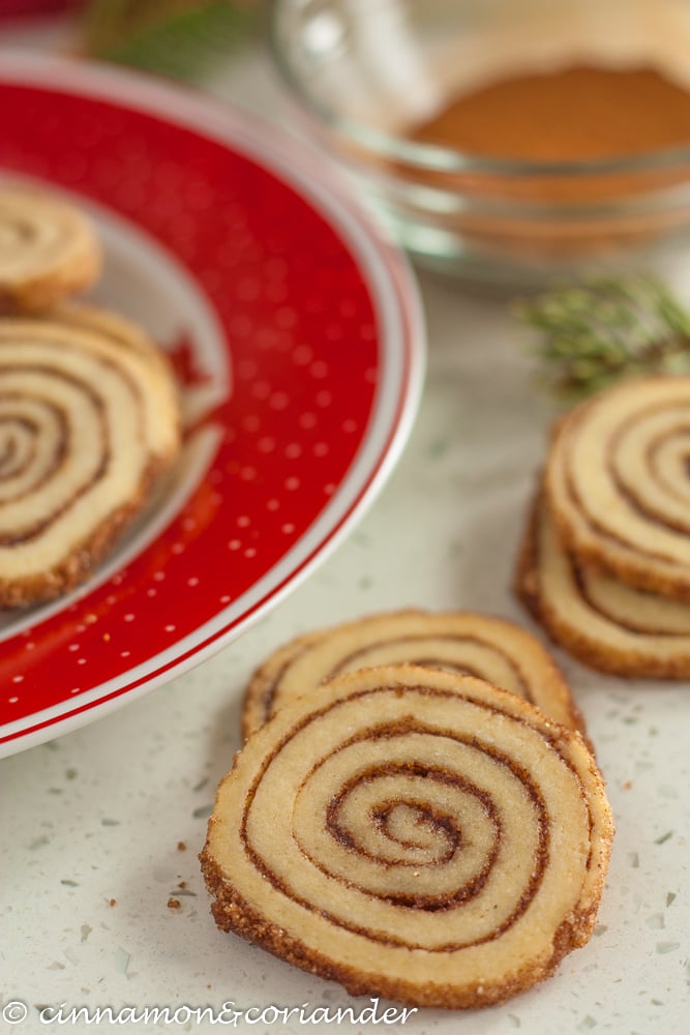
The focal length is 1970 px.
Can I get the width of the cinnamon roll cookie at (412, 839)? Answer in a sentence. My estimate is 0.057 m.
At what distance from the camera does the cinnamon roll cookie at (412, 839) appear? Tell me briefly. Looks like 0.283 m.
